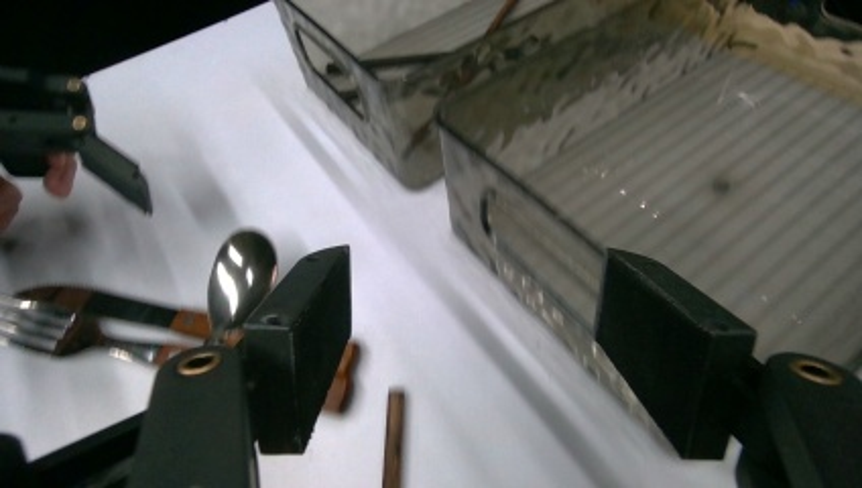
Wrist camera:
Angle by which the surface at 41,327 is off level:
10 degrees
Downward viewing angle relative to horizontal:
54 degrees
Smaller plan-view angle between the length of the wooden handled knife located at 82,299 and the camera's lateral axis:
16 degrees
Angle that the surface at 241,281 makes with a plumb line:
58 degrees
